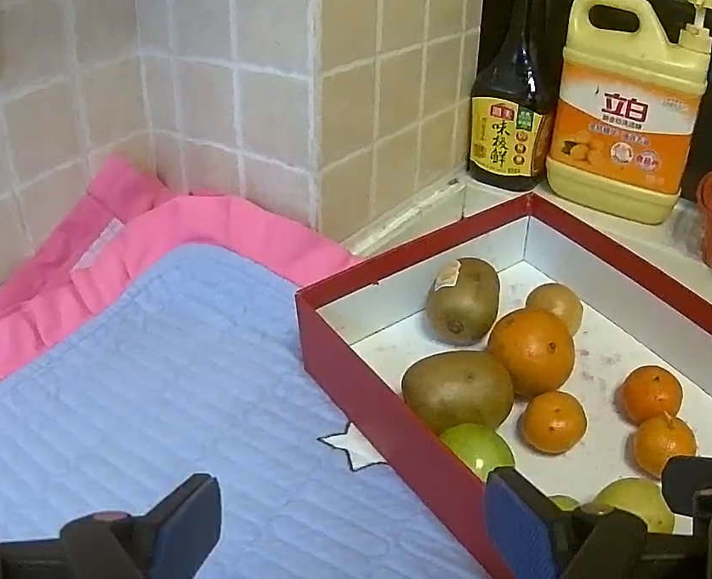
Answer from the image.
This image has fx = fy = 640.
[request] Which one is more in the foreground, the surface at (x=431, y=77) or the blue mat at (x=113, y=416)?
[reply] The blue mat at (x=113, y=416).
[request] Roughly how far is the surface at (x=622, y=289) from the surface at (x=487, y=13) in the actual scene?
[reply] 302mm.
[request] Let me know the depth of the surface at (x=401, y=223).
[reply] 567mm.
